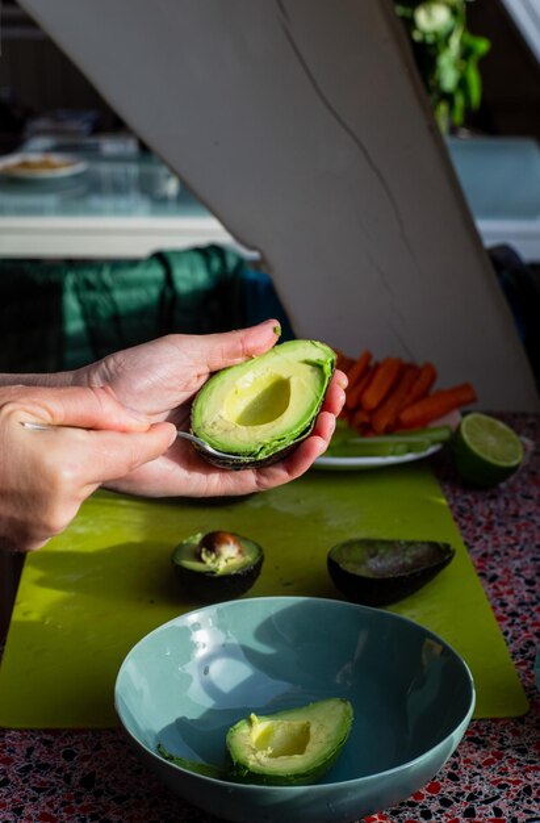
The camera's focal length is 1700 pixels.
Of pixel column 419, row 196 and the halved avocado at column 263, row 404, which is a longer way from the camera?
Pixel column 419, row 196 is the farther one.
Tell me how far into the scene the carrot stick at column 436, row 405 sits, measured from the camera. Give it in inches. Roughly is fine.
I'd say 52 in.
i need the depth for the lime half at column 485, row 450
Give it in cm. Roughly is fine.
Approximately 125 cm.
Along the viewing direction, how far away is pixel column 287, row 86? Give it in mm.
1369 mm, roughly.
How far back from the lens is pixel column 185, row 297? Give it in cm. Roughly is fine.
That's 166 cm.
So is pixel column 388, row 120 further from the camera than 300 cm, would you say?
No.
